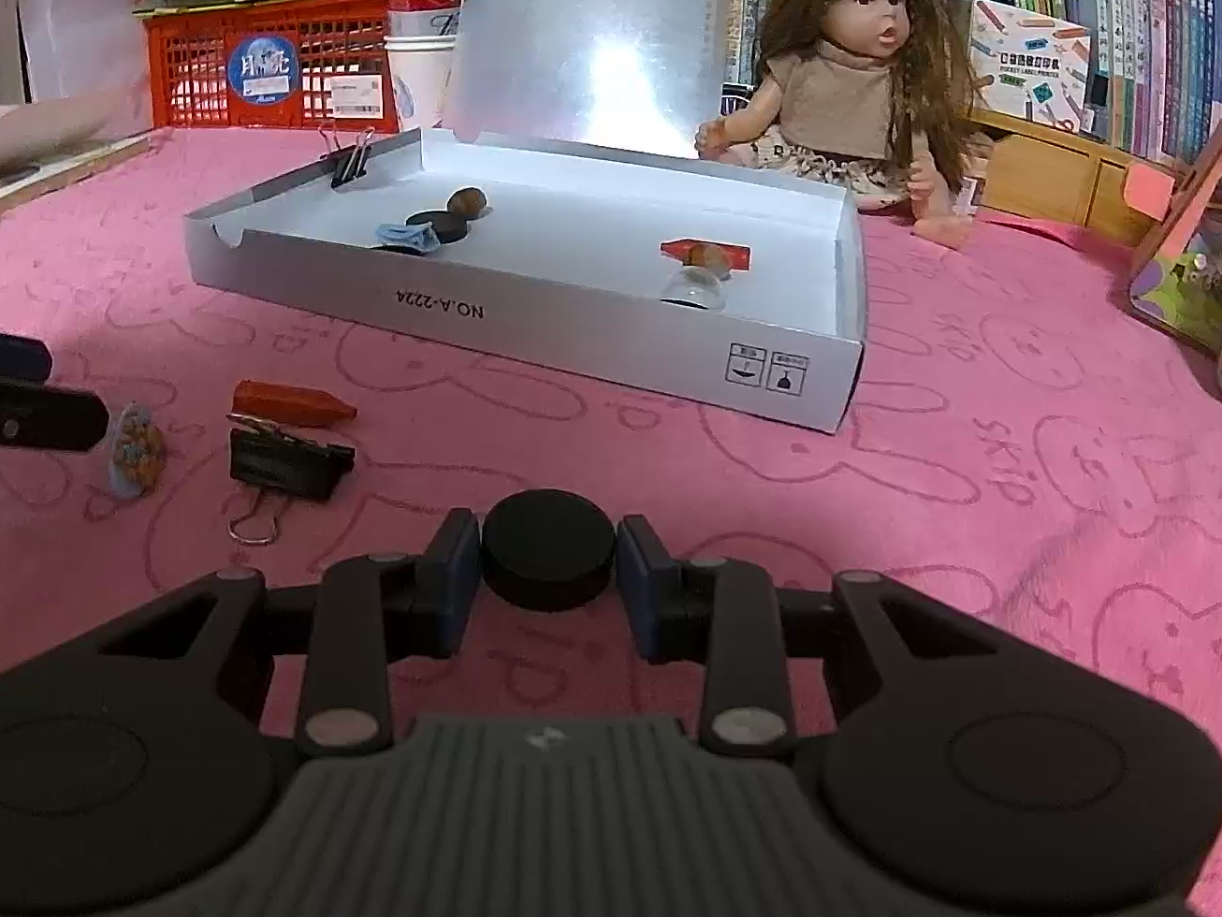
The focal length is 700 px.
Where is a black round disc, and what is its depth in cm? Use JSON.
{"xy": [547, 546], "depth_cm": 13.9}
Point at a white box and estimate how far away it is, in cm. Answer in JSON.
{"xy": [298, 251], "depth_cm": 27.8}
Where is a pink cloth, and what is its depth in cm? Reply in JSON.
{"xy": [1041, 462], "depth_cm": 21.6}
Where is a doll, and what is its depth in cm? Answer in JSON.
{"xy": [860, 103], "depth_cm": 45.4}
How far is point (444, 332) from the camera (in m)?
0.268
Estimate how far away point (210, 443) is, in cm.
21.2
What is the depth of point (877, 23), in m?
0.411
